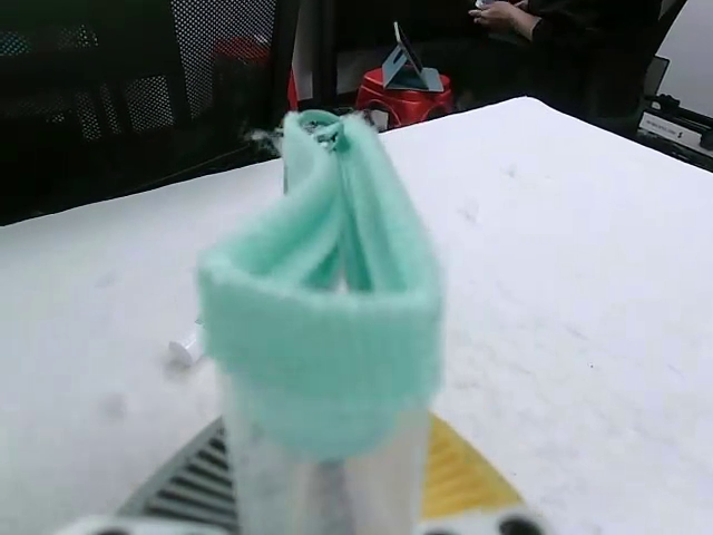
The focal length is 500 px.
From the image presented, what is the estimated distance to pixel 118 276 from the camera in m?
0.388

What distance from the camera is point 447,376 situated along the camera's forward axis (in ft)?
1.058

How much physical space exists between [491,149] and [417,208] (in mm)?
162

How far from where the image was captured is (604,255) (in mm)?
427

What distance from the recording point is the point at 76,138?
21.79 inches

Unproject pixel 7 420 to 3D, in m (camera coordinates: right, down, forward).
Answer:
(-0.201, 0.087, 0.289)

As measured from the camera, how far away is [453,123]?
0.633 meters

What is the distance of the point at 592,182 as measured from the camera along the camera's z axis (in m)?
0.526

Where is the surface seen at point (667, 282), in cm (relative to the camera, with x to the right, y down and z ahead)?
(24.8, 1.0, 40.1)

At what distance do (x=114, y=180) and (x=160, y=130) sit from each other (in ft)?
0.275

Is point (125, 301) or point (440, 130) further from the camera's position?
point (440, 130)

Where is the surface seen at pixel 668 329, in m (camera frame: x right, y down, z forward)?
(0.223, 0.042, 0.360)

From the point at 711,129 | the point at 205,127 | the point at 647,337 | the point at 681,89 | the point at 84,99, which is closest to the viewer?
the point at 647,337

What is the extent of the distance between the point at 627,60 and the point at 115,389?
132.0 centimetres

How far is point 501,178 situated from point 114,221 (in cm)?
37.7

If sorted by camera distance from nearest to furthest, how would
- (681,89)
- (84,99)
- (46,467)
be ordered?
(46,467) < (84,99) < (681,89)

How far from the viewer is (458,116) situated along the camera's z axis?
64.9cm

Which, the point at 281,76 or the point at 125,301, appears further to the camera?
the point at 281,76

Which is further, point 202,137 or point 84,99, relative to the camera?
point 202,137

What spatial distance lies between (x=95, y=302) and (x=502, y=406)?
0.290 meters

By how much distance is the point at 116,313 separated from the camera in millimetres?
357

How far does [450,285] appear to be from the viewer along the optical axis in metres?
0.391

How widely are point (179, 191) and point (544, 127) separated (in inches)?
17.30
